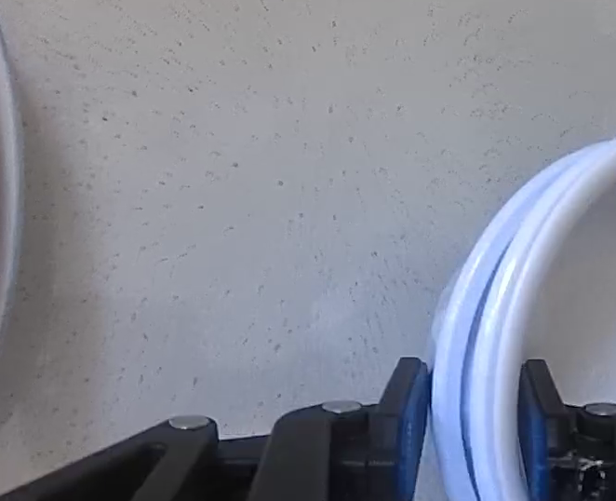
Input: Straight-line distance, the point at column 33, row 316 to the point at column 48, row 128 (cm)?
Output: 5.5 centimeters
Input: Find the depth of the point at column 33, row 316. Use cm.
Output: 19.2 centimeters
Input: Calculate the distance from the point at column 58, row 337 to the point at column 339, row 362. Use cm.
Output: 8.5 centimeters
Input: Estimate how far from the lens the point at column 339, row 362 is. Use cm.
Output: 21.4 centimeters
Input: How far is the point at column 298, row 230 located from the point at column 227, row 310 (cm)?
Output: 3.3 centimeters
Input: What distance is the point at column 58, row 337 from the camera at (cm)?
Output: 19.3 centimeters
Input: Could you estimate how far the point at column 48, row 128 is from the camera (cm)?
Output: 19.9 centimeters
